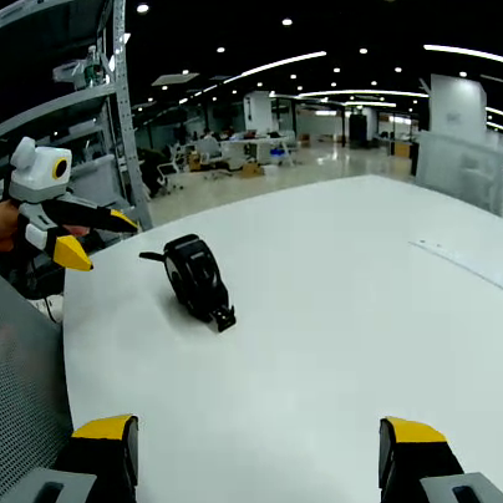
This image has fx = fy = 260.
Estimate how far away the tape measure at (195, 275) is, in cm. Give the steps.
Actual size ≈ 12.5 cm
Endpoints: (167, 243), (235, 322)
Apparent size = √((235 - 167)² + (322 - 243)²) = 104 px
Depth = focal length × actual size / apparent size = 260 × 12.5 / 104 = 31.2 cm
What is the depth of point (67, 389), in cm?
22.5
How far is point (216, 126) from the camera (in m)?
5.292
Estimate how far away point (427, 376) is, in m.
0.197
